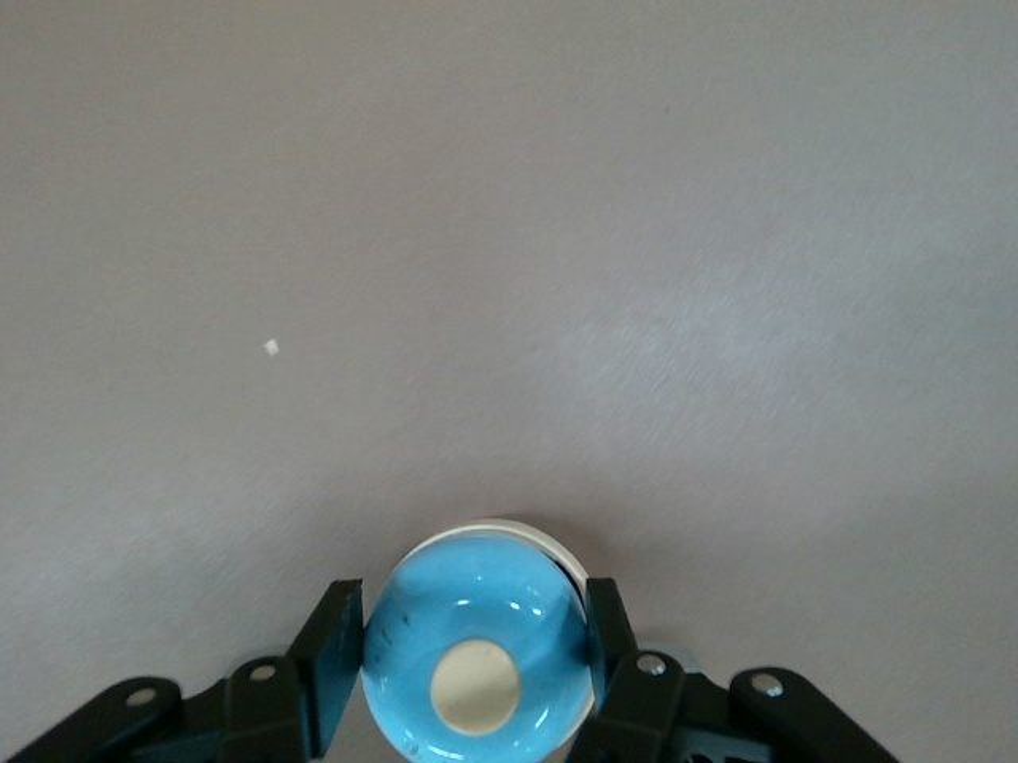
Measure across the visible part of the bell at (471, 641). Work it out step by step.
True size ≈ 5.0 cm
Endpoints: (366, 641), (586, 641)
Size in pixels = 586 - 366 = 220 px
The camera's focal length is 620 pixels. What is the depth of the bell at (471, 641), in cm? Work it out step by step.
Distance from the camera = focal length × true size / size in pixels = 620 × 5.0 / 220 = 14.1 cm
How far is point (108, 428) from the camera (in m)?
0.195
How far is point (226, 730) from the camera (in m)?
0.092
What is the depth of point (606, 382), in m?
0.179
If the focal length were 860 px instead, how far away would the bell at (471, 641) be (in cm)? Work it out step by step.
Distance from the camera = focal length × true size / size in pixels = 860 × 5.0 / 220 = 19.5 cm
